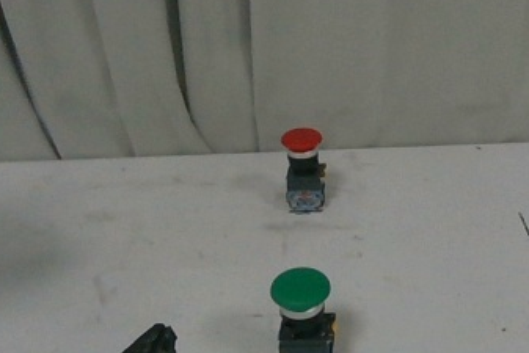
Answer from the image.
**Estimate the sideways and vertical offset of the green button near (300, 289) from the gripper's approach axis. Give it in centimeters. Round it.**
Left: 4 centimeters, down: 18 centimeters

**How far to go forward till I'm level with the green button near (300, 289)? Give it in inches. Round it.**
Roughly 9 inches

